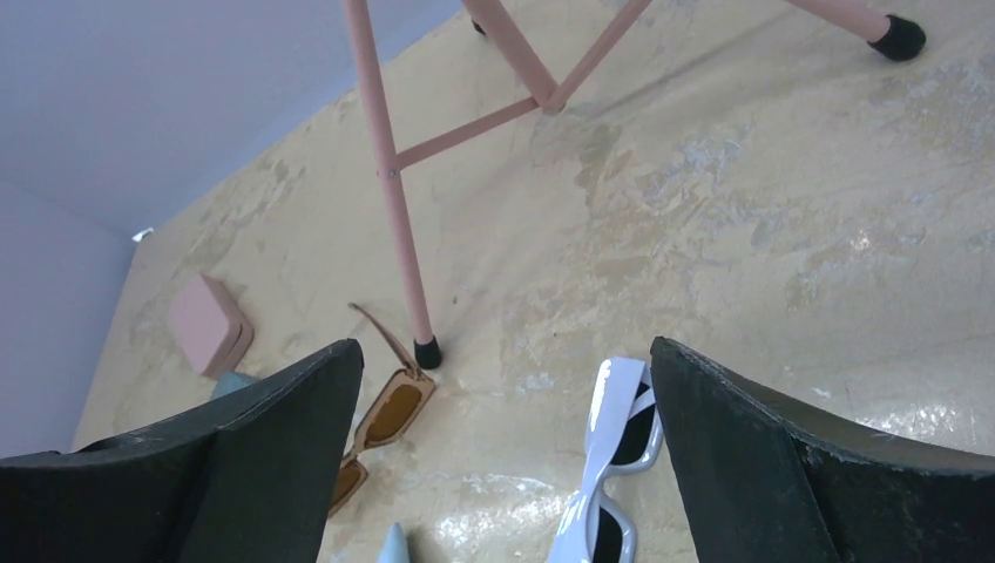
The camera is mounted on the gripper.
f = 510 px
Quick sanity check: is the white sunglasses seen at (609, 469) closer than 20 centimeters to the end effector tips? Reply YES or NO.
YES.
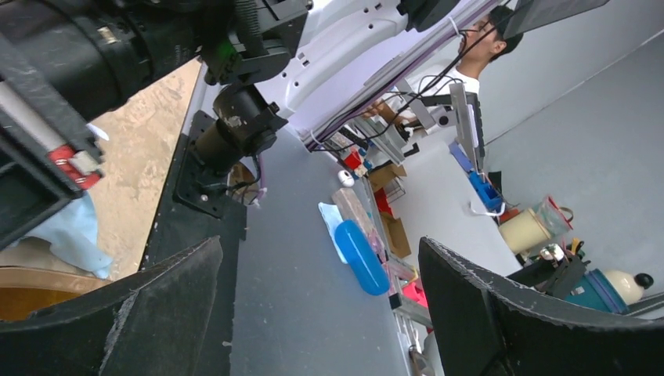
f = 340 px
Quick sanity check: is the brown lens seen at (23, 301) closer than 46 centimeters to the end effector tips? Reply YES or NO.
YES.
